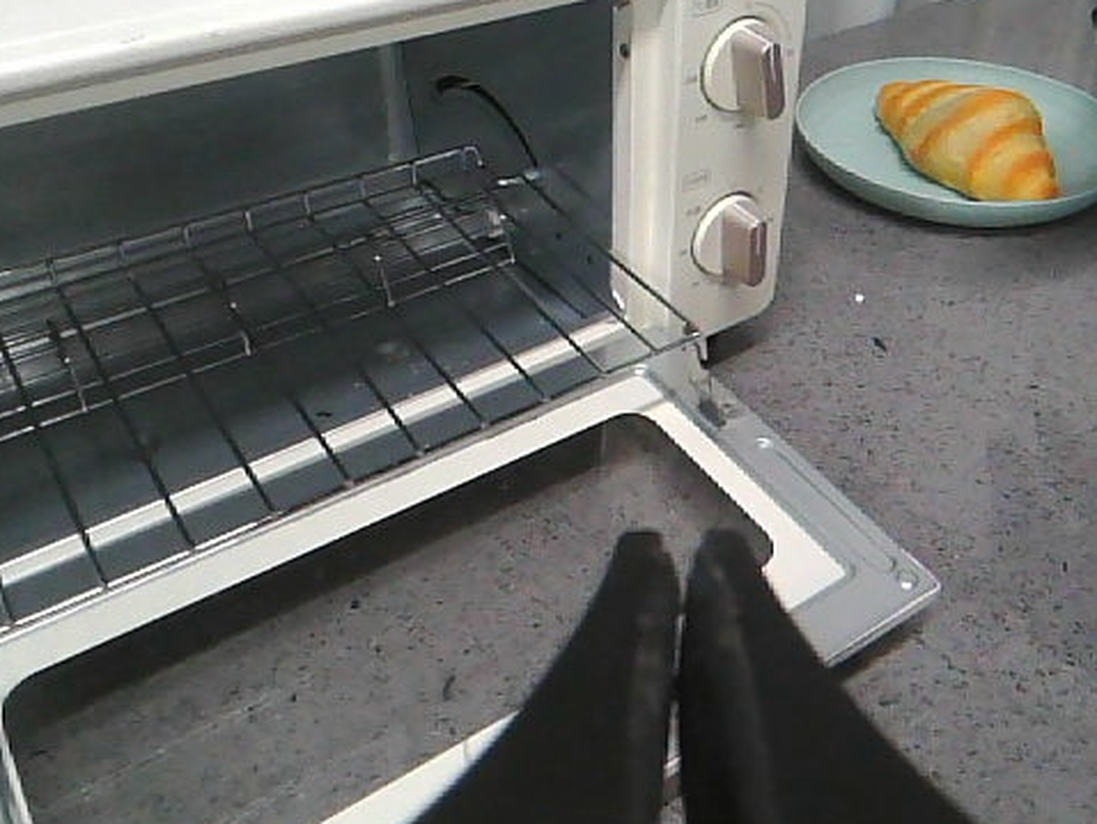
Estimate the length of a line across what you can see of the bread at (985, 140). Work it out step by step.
Physical span ≈ 8.4 cm
Opposite edges: (896, 140), (1043, 140)
Span in pixels = 1043 - 896 = 147 px
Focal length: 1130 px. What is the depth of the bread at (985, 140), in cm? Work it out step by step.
Distance from the camera = focal length · physical span / span in pixels = 1130 · 8.4 / 147 = 64.6 cm
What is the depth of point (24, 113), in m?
0.274
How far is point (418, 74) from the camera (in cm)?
51.5
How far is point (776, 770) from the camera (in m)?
0.072
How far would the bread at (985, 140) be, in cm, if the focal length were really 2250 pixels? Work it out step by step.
Distance from the camera = focal length · physical span / span in pixels = 2250 · 8.4 / 147 = 128.6 cm
